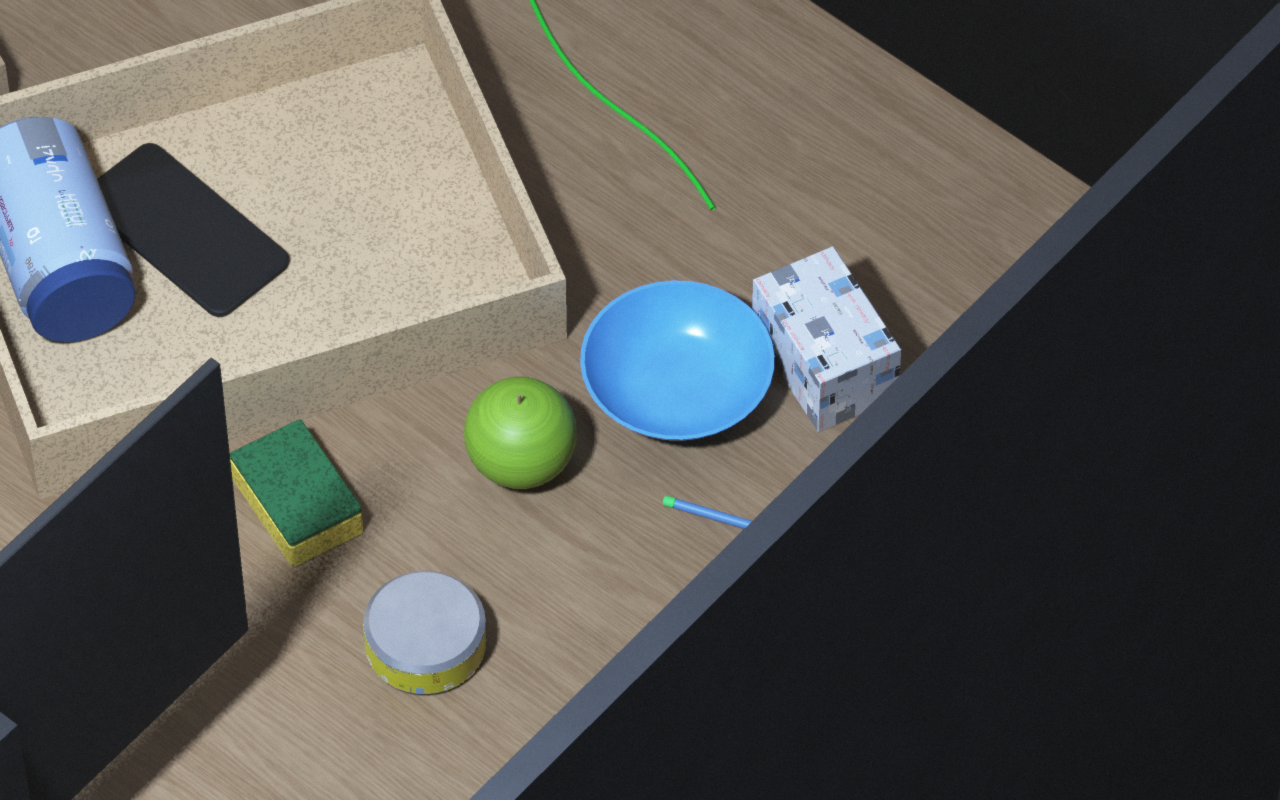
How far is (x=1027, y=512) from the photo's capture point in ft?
12.171

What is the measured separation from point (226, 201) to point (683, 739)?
873 millimetres

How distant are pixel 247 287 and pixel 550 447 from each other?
0.936ft

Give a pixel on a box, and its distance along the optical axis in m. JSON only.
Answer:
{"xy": [826, 337], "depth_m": 4.026}

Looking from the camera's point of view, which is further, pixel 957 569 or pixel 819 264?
pixel 819 264

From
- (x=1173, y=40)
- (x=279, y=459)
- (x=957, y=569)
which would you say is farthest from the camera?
(x=1173, y=40)

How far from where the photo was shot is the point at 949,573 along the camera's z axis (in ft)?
11.989

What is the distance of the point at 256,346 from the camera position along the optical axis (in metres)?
4.095

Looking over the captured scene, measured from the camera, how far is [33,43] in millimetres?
4257

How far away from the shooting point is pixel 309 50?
4.210 m

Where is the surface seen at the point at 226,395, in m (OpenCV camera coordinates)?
(-0.293, -0.003, 4.004)

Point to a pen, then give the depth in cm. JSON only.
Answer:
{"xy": [706, 512], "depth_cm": 400.8}

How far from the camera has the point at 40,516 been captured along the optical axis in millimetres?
3528

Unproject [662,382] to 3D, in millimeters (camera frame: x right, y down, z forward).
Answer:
(16, -13, 4076)

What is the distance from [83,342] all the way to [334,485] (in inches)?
9.43

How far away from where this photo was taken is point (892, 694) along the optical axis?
3700 mm

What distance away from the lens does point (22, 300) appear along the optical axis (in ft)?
13.314

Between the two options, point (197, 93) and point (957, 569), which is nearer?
point (957, 569)

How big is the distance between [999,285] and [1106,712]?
70.6cm
